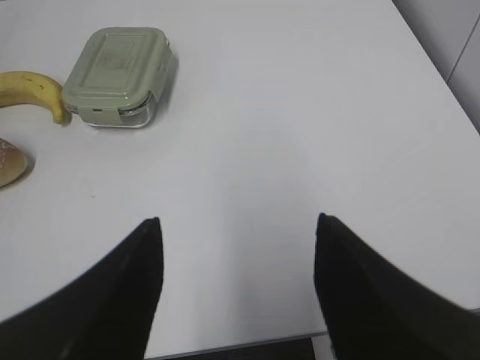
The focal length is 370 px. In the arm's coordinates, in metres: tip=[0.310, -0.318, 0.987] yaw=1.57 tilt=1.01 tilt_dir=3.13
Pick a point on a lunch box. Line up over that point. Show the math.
Lunch box: at (116, 75)
Spot straight below the gripper: (230, 342)
Error right in the picture ~ -0.127 m
Error up in the picture ~ 0.269 m
Picture right, in the arm's axes = (cos(yaw), sin(yaw)) = (cos(1.57), sin(1.57)) = (0.001, 1.000)
Picture up, in the arm's axes = (-sin(yaw), cos(yaw)) = (-1.000, 0.001)
Move = error right * picture right + error up * picture up = -0.127 * (0.001, 1.000) + 0.269 * (-1.000, 0.001) = (-0.269, -0.127) m
New position = tip + move = (0.310, -0.318) + (-0.269, -0.127) = (0.041, -0.445) m
Distance to move = sqrt((-0.269)**2 + (-0.127)**2) = 0.297 m
Lined up before the move (within 0.02 m)? 0.297 >= 0.02, so no
